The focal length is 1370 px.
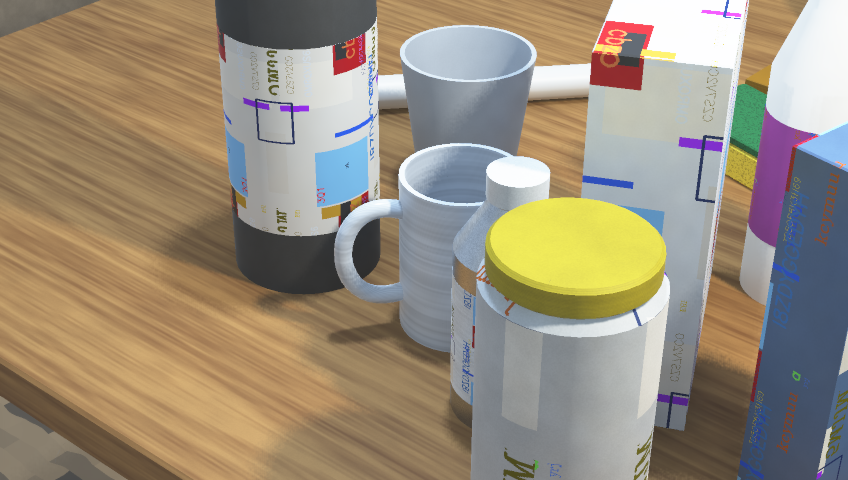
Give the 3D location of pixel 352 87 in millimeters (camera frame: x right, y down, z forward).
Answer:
(-39, -83, 742)

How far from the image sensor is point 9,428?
6.581ft

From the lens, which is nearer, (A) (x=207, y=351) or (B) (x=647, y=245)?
(B) (x=647, y=245)

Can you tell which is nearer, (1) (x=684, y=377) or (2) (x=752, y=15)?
(1) (x=684, y=377)

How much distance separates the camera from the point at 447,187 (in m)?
0.769

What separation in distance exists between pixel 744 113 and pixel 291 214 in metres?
0.341

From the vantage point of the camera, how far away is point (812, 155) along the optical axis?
0.554 metres

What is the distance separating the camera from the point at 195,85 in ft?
3.395

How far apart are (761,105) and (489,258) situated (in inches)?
17.27

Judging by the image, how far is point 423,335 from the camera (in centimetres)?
75.3

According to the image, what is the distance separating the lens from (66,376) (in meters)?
0.732

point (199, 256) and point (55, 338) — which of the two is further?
point (199, 256)

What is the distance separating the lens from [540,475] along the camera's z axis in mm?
591

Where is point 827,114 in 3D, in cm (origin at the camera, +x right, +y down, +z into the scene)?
(21.2, -6.6, 71.7)

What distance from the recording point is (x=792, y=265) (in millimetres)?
583

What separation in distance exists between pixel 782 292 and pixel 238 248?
1.130ft

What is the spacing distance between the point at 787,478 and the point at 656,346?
4.33 inches
